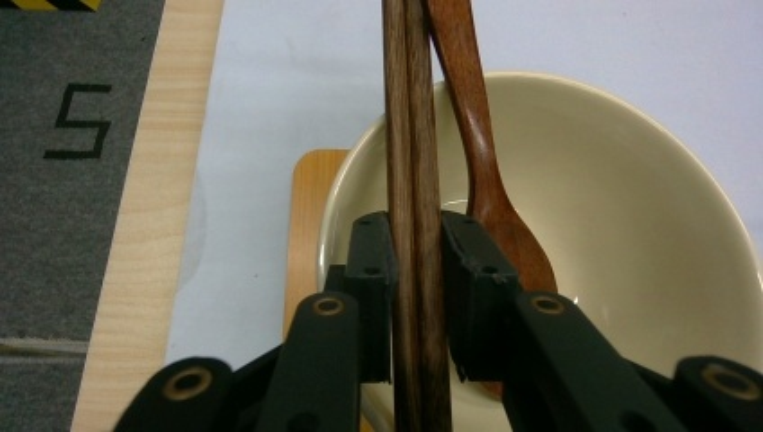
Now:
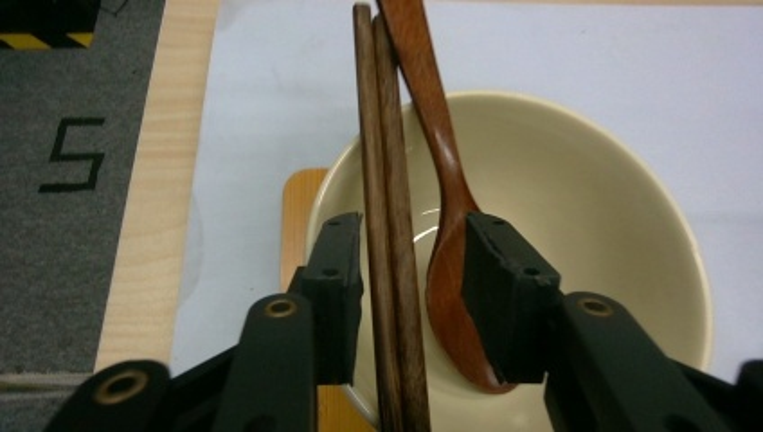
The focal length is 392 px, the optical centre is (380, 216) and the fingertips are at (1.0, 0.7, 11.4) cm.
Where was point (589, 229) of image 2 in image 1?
[629, 230]
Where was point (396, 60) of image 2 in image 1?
[430, 31]
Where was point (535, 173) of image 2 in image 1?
[572, 166]
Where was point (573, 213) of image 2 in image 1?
[611, 212]
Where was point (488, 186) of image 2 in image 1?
[519, 177]
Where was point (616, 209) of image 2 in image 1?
[662, 210]
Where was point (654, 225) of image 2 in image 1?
[705, 230]
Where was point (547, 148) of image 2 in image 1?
[589, 139]
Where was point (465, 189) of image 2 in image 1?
[497, 182]
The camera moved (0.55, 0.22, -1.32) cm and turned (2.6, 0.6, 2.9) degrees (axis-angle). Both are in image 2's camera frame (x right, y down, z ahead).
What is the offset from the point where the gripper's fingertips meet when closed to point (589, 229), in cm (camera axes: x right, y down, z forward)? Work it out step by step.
Match in image 1: (629, 230)
Lens distortion: small
Without the rotation = (629, 230) rotated by (-2.6, -0.6, -2.9) degrees = (625, 235)
Disparity in x = 625 - 589 = 36 px
Pixels from centre = 625 - 380 = 245 px
Depth = (focal length · move right - pixels from centre · move ahead) / disparity = (392 · 0.55 - 245 · (-1.32)) / 36 = (215.6 - (-323.4)) / 36 = 539 / 36 = 15.0 cm
Right of the camera = (x - centre x) · depth / focal length = (589 - 380) · 15.0 / 392 = 8.0 cm
Down from the camera = (y - centre y) · depth / focal length = (229 - 216) · 15.0 / 392 = 0.5 cm
Offset = (right, down, depth) - fingertips = (8.0, 0.5, 15.0) - (1.0, 0.7, 11.4) = (7.0, -0.2, 3.6) cm
Is that point where the fingertips would close? no
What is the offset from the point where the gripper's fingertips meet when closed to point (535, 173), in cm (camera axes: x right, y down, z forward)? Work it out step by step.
Match in image 1: (572, 166)
Lens distortion: small
Without the rotation = (572, 166) rotated by (-2.6, -0.6, -2.9) degrees = (564, 175)
Disparity in x = 564 - 535 = 29 px
Pixels from centre = 564 - 380 = 184 px
Depth = (focal length · move right - pixels from centre · move ahead) / disparity = (392 · 0.55 - 184 · (-1.32)) / 29 = (215.6 - (-242.88)) / 29 = 458.48 / 29 = 15.8 cm
Right of the camera = (x - centre x) · depth / focal length = (535 - 380) · 15.8 / 392 = 6.2 cm
Down from the camera = (y - centre y) · depth / focal length = (173 - 216) · 15.8 / 392 = -1.7 cm
Offset = (right, down, depth) - fingertips = (6.2, -1.7, 15.8) - (1.0, 0.7, 11.4) = (5.2, -2.4, 4.4) cm
Is that point where the fingertips would close? no
